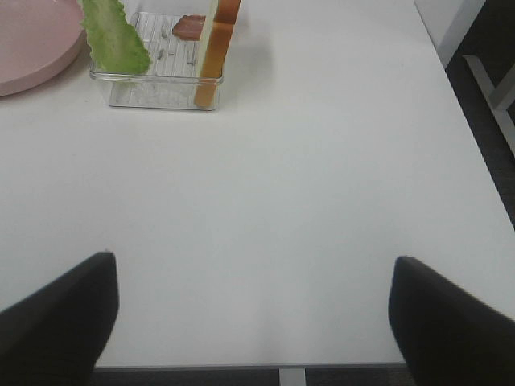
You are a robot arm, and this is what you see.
**Where is the lettuce at pixel column 117, row 35 vertically relative to where my hand is pointing, in the wrist camera image, in metres? Tell me briefly.**
0.060 metres up in the wrist view.

**How far forward along the gripper's axis does the lettuce at pixel column 117, row 35 sit relative to the gripper's fingertips, in metres? Tell me briefly.**
0.386 metres along the approach axis.

**left or right of the gripper, the lettuce at pixel column 117, row 35? Tell me briefly.**
Should be left.

